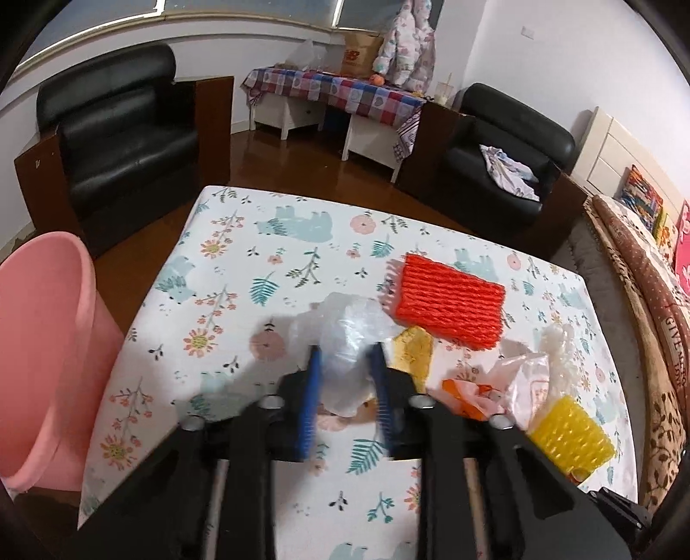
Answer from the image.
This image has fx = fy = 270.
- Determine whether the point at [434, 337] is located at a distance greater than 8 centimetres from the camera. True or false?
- True.
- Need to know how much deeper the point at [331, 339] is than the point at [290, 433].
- Approx. 5 centimetres.
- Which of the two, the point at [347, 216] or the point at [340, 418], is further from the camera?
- The point at [347, 216].
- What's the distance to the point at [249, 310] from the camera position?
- Approx. 17 centimetres.
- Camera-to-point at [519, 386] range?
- Approx. 12 centimetres.
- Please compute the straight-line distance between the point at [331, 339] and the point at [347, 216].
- Approx. 16 centimetres.
